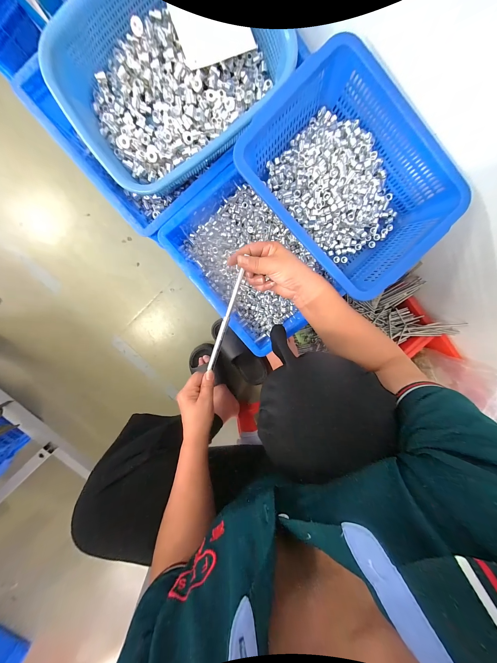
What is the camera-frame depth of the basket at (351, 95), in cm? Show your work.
Edge pixels: (281, 86), (425, 253)
Physical span across the line of sight ≈ 36.5 cm
Span in pixels = √((425 - 281)² + (253 - 86)²) = 221 px
Focal length ≈ 210 px
Distance = focal length · physical span / span in pixels = 210 · 36.5 / 221 = 34.7 cm
